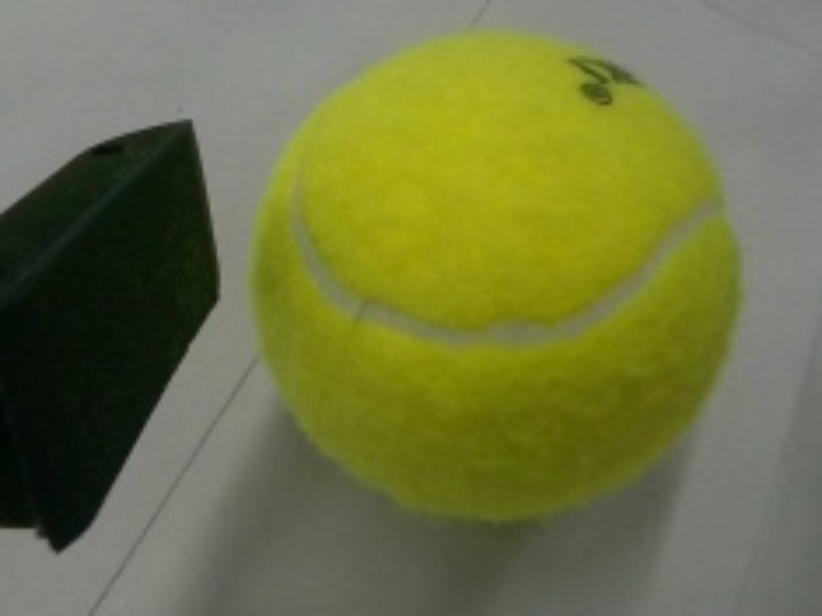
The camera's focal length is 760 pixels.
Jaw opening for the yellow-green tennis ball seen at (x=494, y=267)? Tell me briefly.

Close to 6.0 centimetres.

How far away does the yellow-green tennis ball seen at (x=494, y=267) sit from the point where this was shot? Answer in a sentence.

The camera is 7.8 centimetres from the yellow-green tennis ball seen at (x=494, y=267).

